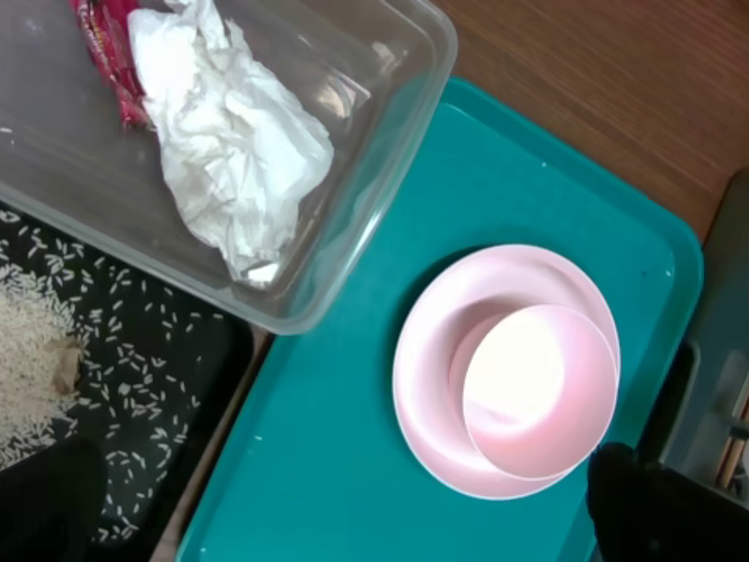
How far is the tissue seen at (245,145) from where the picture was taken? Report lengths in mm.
It's 300 millimeters away.

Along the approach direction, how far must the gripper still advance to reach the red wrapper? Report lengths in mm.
230 millimeters forward.

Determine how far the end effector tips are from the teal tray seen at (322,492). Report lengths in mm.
The fingertips are 288 millimeters from the teal tray.

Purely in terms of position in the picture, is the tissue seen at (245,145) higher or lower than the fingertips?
In the picture, the tissue seen at (245,145) appears higher than the fingertips.

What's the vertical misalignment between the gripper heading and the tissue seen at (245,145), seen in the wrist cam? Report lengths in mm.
The tissue seen at (245,145) is 13 millimeters up.

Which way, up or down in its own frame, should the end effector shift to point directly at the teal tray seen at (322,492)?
To aim directly at the teal tray seen at (322,492), the end effector must shift, in its own frame, down.

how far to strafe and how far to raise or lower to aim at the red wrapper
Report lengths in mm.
Correction is 128 millimeters to the left and 56 millimeters up.

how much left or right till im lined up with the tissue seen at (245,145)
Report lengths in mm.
Looks like 62 millimeters to the left.

